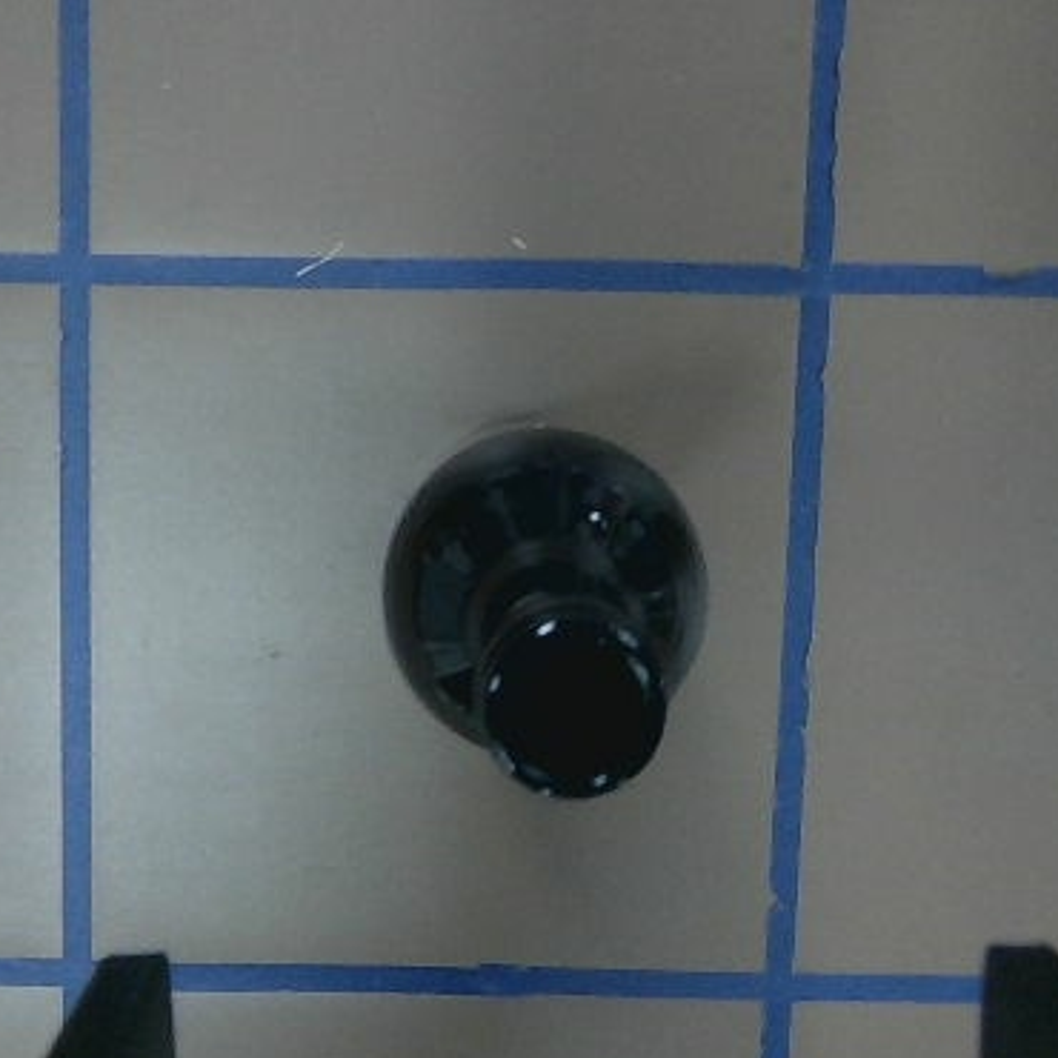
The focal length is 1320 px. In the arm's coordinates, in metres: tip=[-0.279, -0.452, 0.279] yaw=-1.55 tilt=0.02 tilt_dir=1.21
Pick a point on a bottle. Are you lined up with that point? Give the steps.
Bottle: at (524, 536)
Where the gripper would land: (515, 593)
Error right in the picture: about -0.001 m
Error up in the picture: about 0.041 m
Picture right, in the arm's axes = (cos(yaw), sin(yaw)) = (cos(-1.55), sin(-1.55)) = (0.021, -1.000)
Picture up, in the arm's axes = (-sin(yaw), cos(yaw)) = (1.000, 0.021)
Move = error right * picture right + error up * picture up = -0.001 * (0.021, -1.000) + 0.041 * (1.000, 0.021) = (0.041, 0.002) m
Goal = tip + move = (-0.279, -0.452) + (0.041, 0.002) = (-0.238, -0.450) m
Length of the move = sqrt(0.041^2 + 0.002^2) = 0.041 m
Lined up (within 0.02 m)? 0.041 >= 0.02, so no
